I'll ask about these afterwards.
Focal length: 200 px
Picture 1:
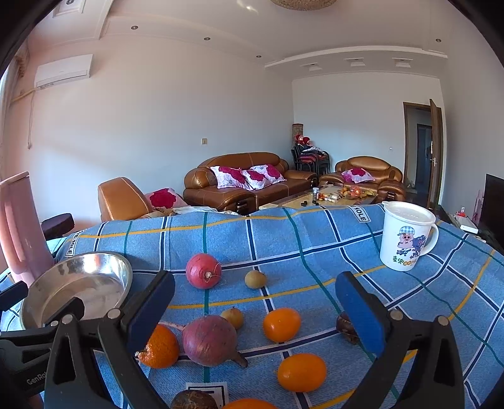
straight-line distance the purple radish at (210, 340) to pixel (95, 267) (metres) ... 0.29
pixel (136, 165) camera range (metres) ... 2.08
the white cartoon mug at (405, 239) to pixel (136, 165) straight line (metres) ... 2.56
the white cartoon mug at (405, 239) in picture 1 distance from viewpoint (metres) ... 0.22
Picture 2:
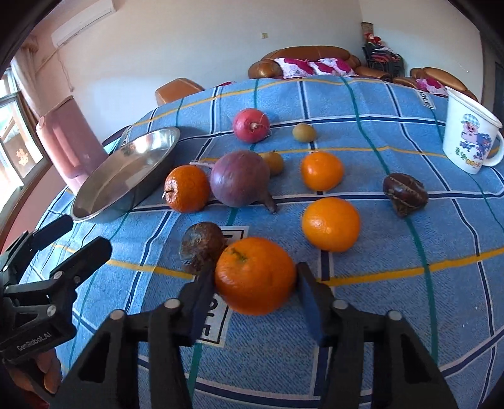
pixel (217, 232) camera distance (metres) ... 0.13
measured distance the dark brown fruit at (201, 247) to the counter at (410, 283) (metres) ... 0.15
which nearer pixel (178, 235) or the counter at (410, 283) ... counter at (410, 283)
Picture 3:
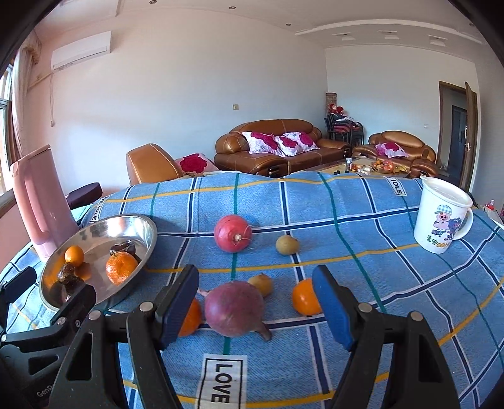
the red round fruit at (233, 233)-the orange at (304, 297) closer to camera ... orange
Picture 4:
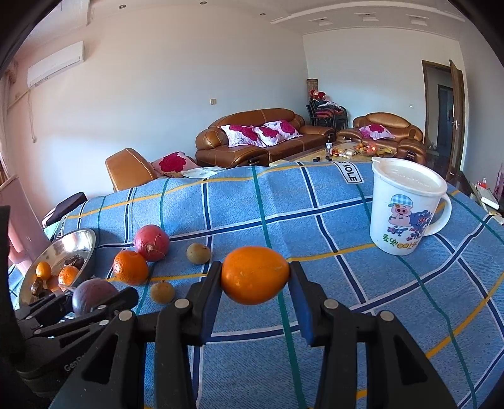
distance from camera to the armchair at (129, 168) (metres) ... 1.09
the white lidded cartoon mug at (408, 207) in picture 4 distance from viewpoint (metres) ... 0.15
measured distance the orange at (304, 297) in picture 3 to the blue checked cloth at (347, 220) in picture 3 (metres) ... 0.18
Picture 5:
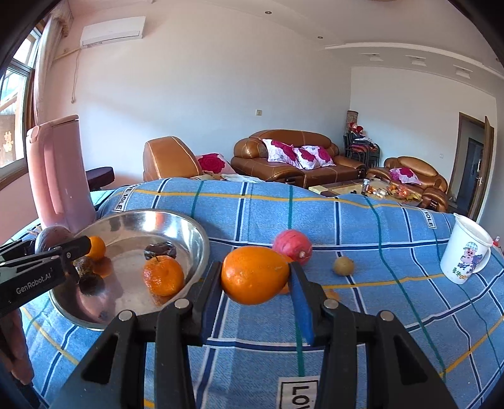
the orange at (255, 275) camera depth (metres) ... 0.10
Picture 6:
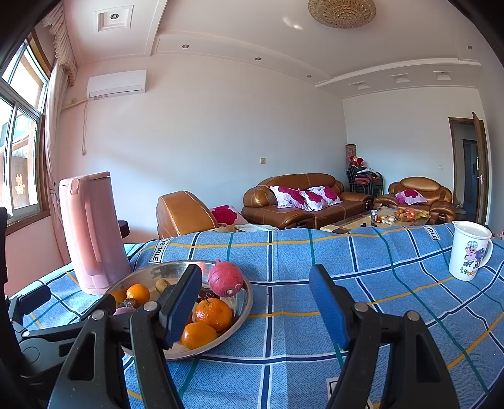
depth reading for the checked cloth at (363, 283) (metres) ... 0.27
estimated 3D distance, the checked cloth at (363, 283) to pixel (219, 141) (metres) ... 2.56
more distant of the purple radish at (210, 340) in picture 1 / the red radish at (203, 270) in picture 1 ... red radish
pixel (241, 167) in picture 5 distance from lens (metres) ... 2.37
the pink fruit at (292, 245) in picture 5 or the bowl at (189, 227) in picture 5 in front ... pink fruit
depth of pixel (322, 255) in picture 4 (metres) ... 0.21
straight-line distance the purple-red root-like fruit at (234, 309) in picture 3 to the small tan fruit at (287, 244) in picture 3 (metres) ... 0.12
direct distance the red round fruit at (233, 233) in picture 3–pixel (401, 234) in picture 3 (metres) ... 0.27
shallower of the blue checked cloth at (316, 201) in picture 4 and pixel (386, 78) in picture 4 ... blue checked cloth at (316, 201) in picture 4
